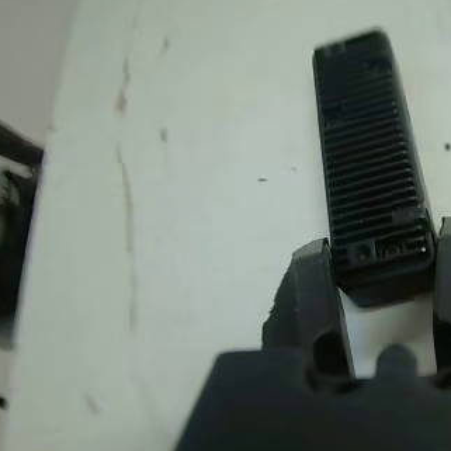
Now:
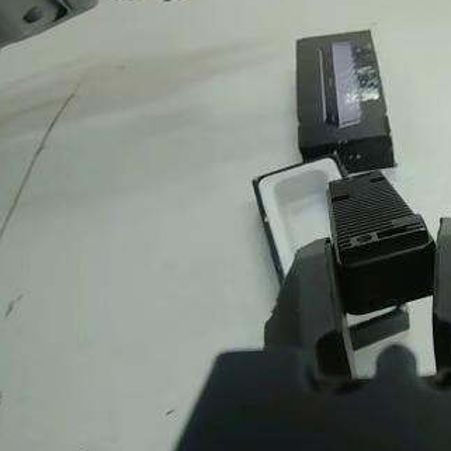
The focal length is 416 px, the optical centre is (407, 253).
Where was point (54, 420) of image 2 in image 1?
[225, 154]
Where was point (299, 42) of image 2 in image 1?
out of view
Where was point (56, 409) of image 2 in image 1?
[227, 143]
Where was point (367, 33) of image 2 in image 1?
out of view
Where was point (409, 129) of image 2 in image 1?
out of view
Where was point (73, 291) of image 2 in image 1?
[231, 26]
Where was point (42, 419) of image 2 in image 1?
[213, 153]
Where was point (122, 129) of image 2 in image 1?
out of view
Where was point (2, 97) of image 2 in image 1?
out of view
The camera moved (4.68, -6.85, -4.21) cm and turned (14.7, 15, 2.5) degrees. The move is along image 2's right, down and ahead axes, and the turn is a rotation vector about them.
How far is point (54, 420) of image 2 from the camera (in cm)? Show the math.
Same point in image 1: (225, 154)
Lens distortion: too large to triangulate
Estimated depth ≈ 18.0 cm
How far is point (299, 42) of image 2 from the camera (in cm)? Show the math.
Same point in image 1: out of view, so can't triangulate
Estimated depth ≈ 29.2 cm
